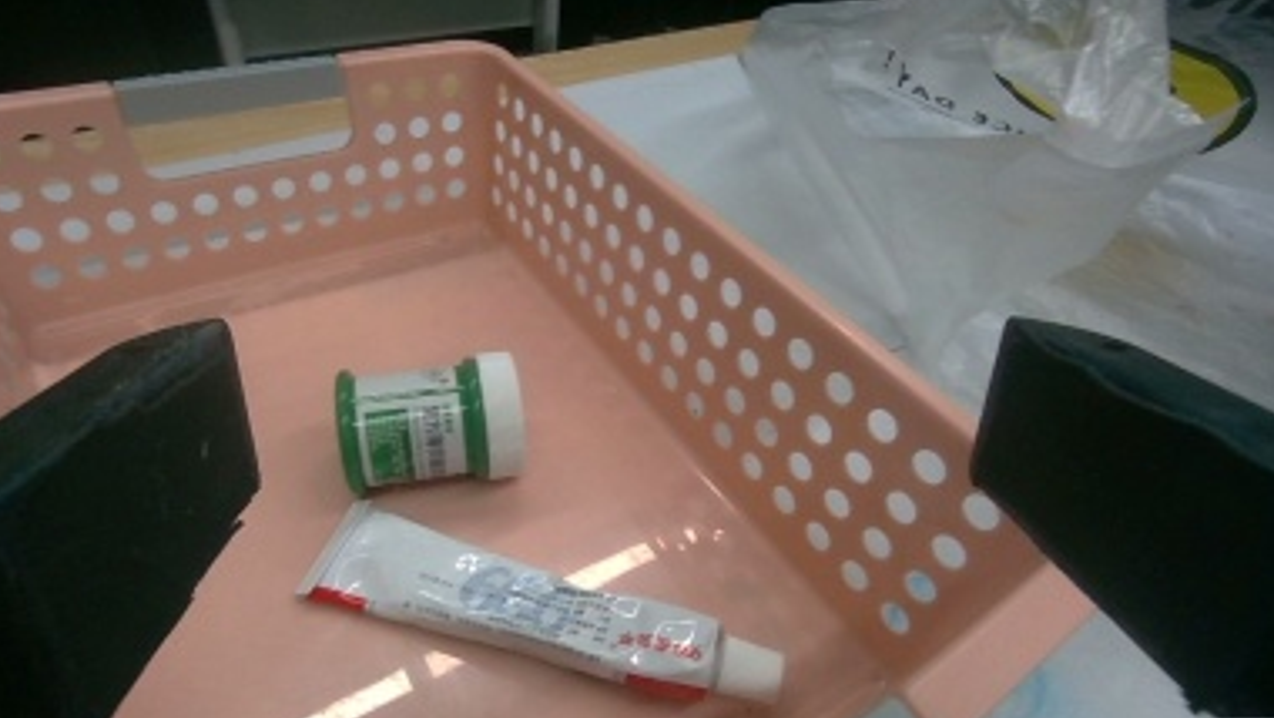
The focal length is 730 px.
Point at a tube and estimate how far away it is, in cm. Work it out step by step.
Pixel: (538, 602)
Edge pixels: (325, 549), (726, 659)
Span in the image = √((726 - 325)² + (659 - 549)²) = 416 px
Real span ≈ 11.9 cm
Depth = focal length · real span / span in the image = 730 · 11.9 / 416 = 20.9 cm
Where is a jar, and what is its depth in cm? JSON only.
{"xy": [430, 424], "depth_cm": 21.8}
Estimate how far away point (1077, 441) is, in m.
0.072
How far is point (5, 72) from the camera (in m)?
1.497
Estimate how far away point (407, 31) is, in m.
1.728
